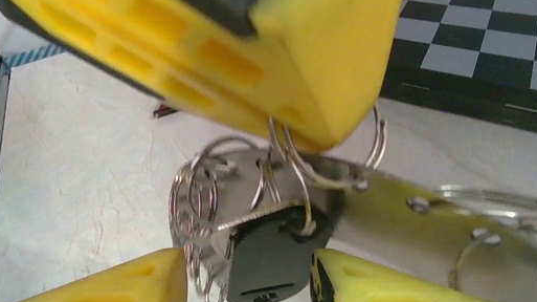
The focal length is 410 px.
How far left or right of the fingertips is the black key at (268, 264) in cm? Digits only. Positive means right.
0.5

